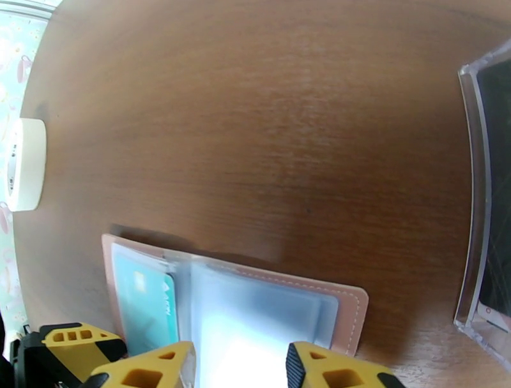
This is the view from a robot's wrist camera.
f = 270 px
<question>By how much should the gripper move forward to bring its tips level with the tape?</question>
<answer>Around 15.6 cm forward.</answer>
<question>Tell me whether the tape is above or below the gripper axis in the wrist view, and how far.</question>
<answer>Looks like 6.1 cm up.</answer>
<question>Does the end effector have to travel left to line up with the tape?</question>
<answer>Yes</answer>
